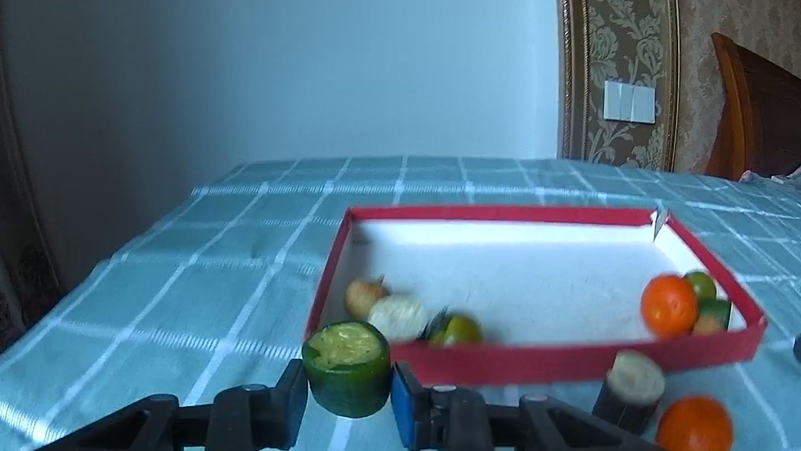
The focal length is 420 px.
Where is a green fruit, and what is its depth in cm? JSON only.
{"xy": [345, 358], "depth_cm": 13.2}
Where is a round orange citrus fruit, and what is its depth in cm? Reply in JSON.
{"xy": [669, 307], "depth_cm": 21.6}
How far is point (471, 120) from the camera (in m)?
0.855
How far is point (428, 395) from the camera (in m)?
0.106
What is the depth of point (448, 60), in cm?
79.4
